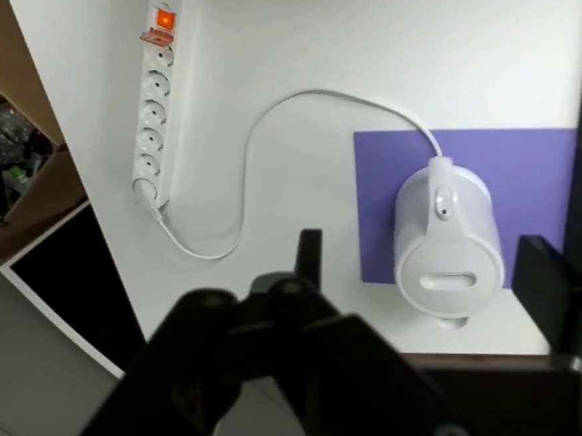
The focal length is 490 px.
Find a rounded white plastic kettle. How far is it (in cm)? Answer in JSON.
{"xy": [448, 266], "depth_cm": 57.0}
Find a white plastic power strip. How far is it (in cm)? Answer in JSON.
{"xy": [175, 102], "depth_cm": 68.2}
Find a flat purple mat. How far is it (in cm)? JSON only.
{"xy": [522, 184], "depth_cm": 66.7}
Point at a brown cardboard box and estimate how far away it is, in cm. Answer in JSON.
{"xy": [15, 61], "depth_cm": 109.0}
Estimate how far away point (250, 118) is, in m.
0.697
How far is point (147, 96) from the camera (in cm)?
66.1
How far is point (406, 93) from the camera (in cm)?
64.3
